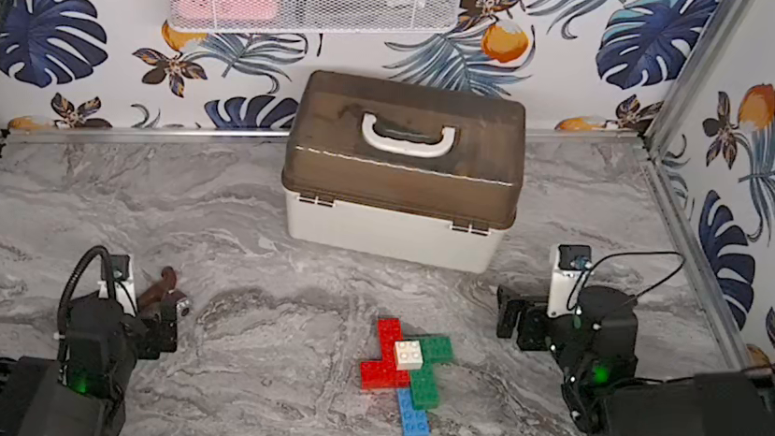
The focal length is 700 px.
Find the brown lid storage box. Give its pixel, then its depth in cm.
(375, 170), 91.8 cm
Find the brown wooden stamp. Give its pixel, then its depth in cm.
(165, 290), 100.6 cm
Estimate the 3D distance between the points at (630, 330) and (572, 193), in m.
0.475
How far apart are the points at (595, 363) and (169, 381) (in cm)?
53.6
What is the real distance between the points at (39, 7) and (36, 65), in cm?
12.4
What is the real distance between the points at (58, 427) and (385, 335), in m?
0.472
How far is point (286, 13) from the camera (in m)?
0.914
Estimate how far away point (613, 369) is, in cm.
75.2
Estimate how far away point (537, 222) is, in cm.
113.8
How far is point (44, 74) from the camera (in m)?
1.184
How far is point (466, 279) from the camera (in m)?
1.057
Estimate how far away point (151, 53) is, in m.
1.147
